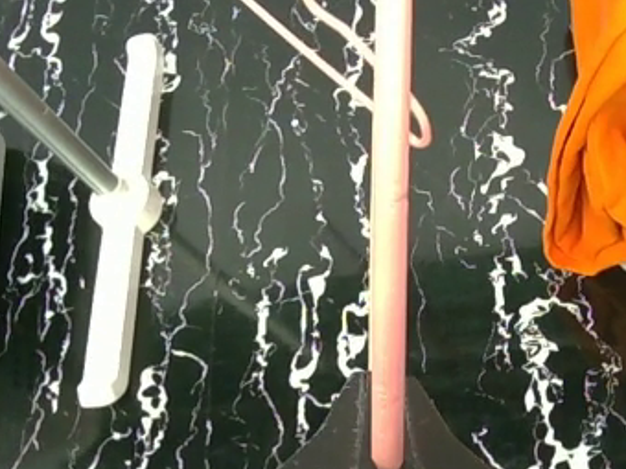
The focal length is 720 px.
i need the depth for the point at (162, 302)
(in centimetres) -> 62.7
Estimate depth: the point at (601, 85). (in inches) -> 13.5
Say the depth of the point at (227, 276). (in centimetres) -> 61.8
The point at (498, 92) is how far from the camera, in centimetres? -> 61.3
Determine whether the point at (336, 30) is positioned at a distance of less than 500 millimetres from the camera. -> nope
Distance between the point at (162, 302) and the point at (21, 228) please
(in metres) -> 0.185
